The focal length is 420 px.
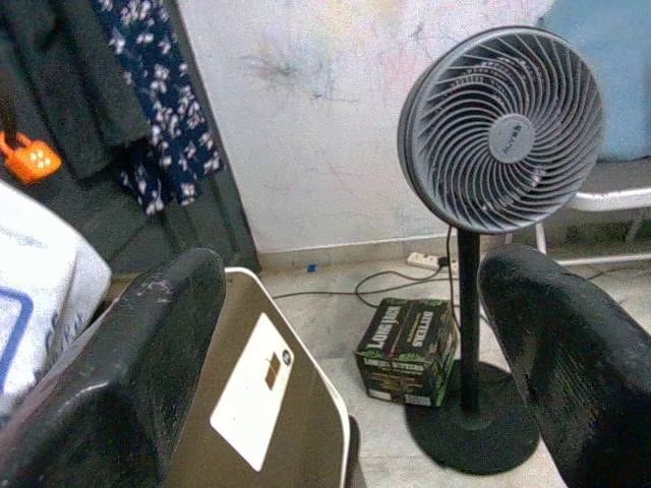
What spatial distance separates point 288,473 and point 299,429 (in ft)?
0.110

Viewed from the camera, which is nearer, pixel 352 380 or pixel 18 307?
pixel 18 307

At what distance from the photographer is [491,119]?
0.520 m

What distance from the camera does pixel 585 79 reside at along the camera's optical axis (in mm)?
515

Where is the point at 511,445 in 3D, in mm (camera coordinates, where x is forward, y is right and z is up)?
(857, 381, -418)

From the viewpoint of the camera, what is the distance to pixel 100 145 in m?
0.809

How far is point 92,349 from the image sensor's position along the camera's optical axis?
6.0 centimetres

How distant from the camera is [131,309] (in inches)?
2.65

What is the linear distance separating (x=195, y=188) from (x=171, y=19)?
1.656 feet

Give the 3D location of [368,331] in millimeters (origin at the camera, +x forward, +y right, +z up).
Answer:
(1035, 101, -217)

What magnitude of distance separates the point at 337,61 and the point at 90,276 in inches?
44.30

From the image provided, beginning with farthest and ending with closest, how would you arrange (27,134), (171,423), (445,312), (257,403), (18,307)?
(445,312)
(27,134)
(257,403)
(18,307)
(171,423)

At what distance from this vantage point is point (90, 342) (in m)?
0.061

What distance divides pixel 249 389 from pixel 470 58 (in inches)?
17.82

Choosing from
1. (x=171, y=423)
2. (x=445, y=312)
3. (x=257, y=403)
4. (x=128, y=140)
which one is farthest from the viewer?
(x=445, y=312)

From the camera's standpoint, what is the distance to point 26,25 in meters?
0.662

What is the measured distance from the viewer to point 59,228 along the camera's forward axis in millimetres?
288

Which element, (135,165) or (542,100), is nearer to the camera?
(542,100)

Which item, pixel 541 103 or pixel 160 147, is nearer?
pixel 541 103

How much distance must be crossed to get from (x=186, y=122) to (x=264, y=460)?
99.0 centimetres

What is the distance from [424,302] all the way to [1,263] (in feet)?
3.158

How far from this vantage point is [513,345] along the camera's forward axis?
0.088 metres

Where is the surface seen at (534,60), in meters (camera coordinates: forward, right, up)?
(0.504, 0.254, 0.228)
